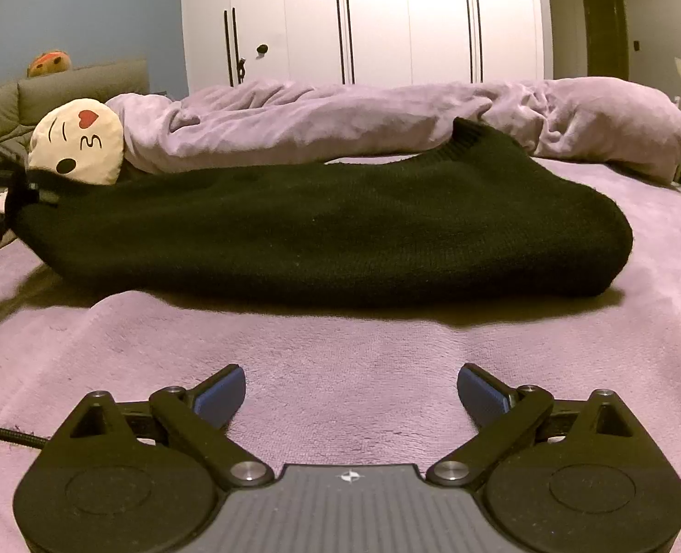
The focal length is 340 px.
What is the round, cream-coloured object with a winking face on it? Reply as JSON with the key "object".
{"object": "emoji cushion"}
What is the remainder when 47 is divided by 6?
The remainder is 5.
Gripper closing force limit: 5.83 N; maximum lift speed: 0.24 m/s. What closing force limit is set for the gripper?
The gripper's closing force limit is 5.83 N.
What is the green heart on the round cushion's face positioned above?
The heart is red, and it's above the mouth.
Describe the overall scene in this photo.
A dark knitted garment lies across a bed covered with a soft pinkish-purple blanket, with a bunched-up duvet behind it. A round cushion with a winking face sits to the left, and white wardrobe doors stand in the background. The two jaws of a gripper are visible at the bottom.
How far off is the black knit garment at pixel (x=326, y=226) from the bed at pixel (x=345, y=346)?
Somewhere around 7.0 centimetres.
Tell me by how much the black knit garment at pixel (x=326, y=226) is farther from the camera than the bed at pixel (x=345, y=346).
by 3.3 centimetres
